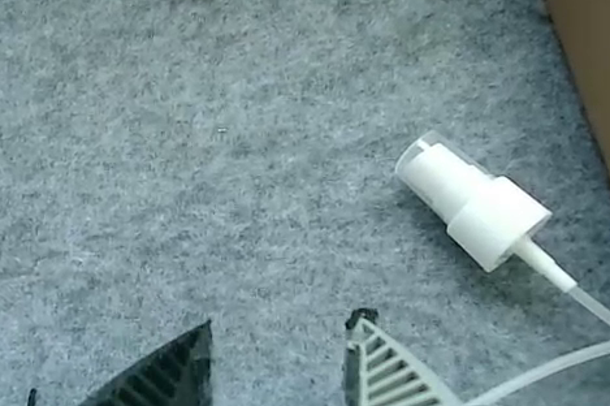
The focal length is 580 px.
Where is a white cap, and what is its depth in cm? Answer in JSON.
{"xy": [490, 216], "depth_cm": 16.0}
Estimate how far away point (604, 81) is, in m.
0.16
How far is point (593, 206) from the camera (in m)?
0.17
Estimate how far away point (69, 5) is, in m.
0.24
